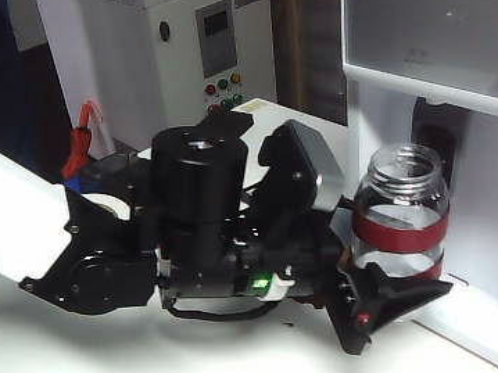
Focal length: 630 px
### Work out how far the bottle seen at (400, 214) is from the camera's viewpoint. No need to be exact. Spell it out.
forty-three centimetres

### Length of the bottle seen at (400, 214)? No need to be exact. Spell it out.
nine centimetres

